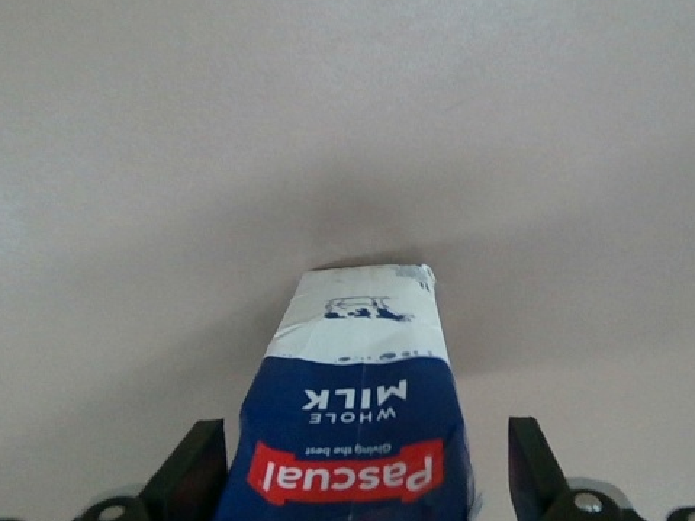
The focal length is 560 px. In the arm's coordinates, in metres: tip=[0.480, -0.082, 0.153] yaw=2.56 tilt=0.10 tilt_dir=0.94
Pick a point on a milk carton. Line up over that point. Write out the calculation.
Milk carton: at (359, 446)
Spot straight below the gripper: (367, 434)
Error right in the image: about -0.001 m
Error up in the image: about 0.004 m
Image right, in the arm's axes = (cos(yaw), sin(yaw)) = (cos(2.56), sin(2.56)) = (-0.836, 0.549)
Image up, in the arm's axes = (-sin(yaw), cos(yaw)) = (-0.549, -0.836)
Move = error right * image right + error up * image up = -0.001 * (-0.836, 0.549) + 0.004 * (-0.549, -0.836) = (-0.001, -0.004) m
New position = tip + move = (0.480, -0.082) + (-0.001, -0.004) = (0.479, -0.086) m
Length of the move = sqrt((-0.001)^2 + (-0.004)^2) = 0.004 m
Lined up before moving (within 0.02 m)? 0.004 < 0.02, so yes
